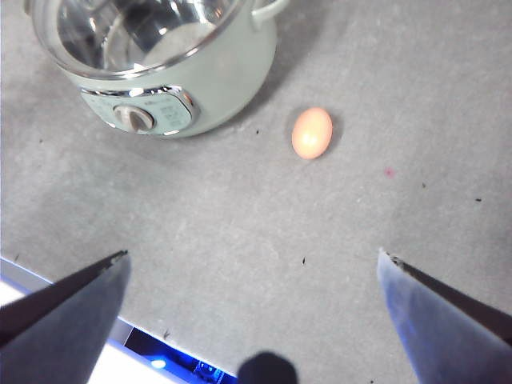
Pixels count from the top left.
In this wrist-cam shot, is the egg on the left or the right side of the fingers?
It's right for the egg.
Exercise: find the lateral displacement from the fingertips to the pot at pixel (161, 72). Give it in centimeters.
I'd say 9.1 cm left.
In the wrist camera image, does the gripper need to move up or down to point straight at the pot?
Up.
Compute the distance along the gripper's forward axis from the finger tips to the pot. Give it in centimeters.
About 22.9 cm, forward only.
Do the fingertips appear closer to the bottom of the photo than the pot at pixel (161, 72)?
Yes.
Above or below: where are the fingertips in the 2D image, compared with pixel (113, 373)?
The fingertips appear above pixel (113, 373) in the 2D image.
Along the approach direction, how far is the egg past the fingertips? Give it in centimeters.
26.5 cm from the fingertips.
